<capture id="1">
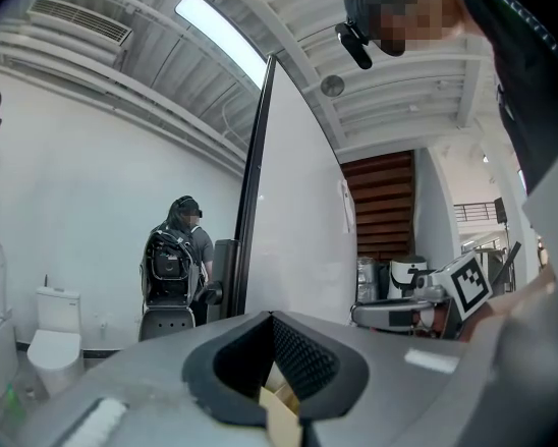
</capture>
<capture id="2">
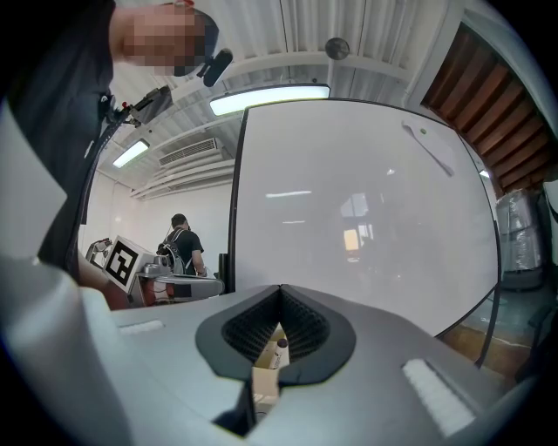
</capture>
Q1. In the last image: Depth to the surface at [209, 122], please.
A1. Close to 155 cm.

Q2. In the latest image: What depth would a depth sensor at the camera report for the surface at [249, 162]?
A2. Estimated at 36 cm.

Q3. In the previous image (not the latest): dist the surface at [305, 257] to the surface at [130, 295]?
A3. Estimated: 193 cm.

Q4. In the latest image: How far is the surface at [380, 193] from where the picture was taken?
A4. Its depth is about 29 cm.

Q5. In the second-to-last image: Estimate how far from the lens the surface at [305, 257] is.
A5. Roughly 31 cm from the viewpoint.

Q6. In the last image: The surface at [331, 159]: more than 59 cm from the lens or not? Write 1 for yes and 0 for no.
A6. 0

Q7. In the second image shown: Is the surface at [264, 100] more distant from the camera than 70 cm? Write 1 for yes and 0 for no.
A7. 1

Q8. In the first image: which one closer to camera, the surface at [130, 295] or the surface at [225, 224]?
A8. The surface at [130, 295] sits closer.

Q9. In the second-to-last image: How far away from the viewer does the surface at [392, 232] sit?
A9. Maybe 258 cm.

